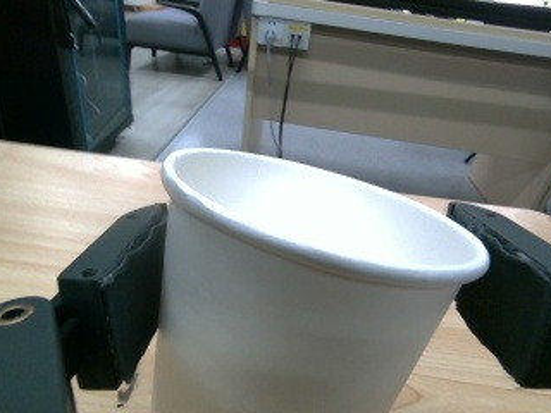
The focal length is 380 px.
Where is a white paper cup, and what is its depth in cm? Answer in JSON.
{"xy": [319, 269], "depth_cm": 5.3}
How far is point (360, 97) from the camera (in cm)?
130.7
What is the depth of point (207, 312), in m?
0.064
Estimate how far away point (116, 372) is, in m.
0.068
